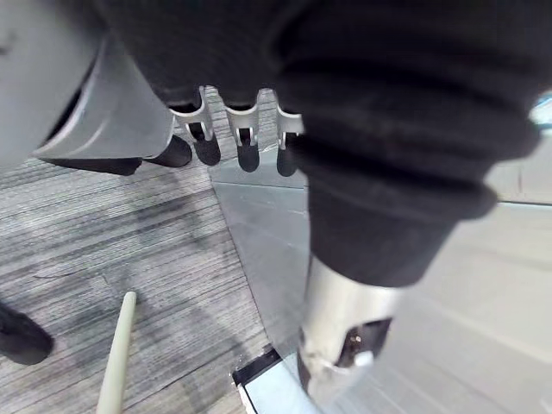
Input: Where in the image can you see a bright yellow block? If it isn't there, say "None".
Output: None
Input: Estimate the distance from the camera to the pale rod. Report lengths in inches. If it isn't there, say "None".
Output: 15.3 inches.
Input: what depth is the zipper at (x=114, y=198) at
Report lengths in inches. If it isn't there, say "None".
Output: None
Input: how far away is the floor at (x=111, y=233) from the camera in this shot
Report lengths in inches. If it isn't there, say "None".
Output: 20.5 inches.
Input: How far are the spot at (x=316, y=251) and the spot at (x=155, y=216) from each other in inches?
Output: 21.8 inches.
Input: Please give distance of the spot at (x=245, y=266) from the spot at (x=94, y=314). Report lengths in inches.
Output: 12.2 inches.
